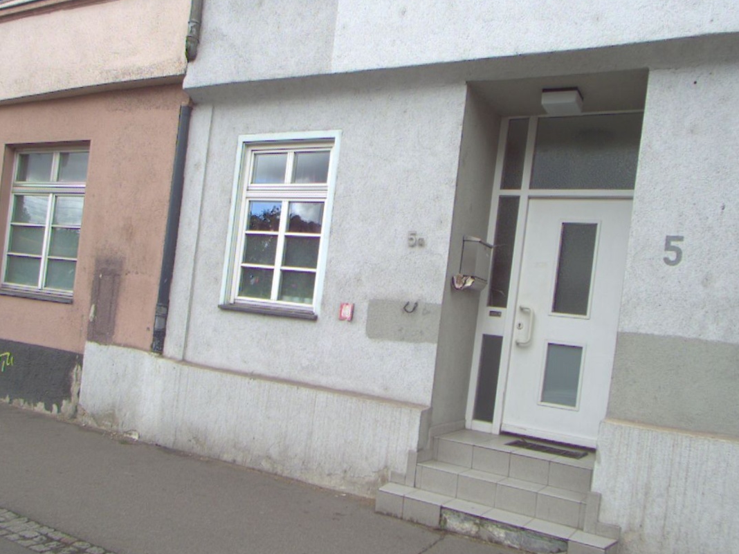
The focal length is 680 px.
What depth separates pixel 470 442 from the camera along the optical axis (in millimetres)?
6047

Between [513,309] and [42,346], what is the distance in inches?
215

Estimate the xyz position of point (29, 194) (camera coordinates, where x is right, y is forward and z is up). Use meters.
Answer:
(-4.32, 8.50, 1.01)

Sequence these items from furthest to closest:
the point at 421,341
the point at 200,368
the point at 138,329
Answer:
the point at 138,329, the point at 200,368, the point at 421,341

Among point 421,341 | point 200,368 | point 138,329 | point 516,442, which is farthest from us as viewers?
point 138,329

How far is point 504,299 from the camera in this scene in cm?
755

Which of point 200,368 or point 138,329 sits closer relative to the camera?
point 200,368

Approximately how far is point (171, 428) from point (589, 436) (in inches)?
156

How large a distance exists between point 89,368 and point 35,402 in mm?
991

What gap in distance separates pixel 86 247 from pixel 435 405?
451 centimetres

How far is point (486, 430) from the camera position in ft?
20.6

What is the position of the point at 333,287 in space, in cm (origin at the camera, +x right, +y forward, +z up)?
(-34, 622, -10)

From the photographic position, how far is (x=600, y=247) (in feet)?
24.2

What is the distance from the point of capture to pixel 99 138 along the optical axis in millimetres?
7775

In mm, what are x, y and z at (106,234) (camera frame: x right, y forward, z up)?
(-2968, 7559, 459)

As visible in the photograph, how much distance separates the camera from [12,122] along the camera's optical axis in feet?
28.0

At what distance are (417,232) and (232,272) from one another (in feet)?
6.79

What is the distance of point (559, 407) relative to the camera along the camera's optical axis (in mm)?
6074

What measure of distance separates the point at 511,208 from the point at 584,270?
3.27 ft

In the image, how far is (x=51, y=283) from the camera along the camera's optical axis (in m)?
8.18

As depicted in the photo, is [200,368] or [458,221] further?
[200,368]

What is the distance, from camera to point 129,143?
754cm
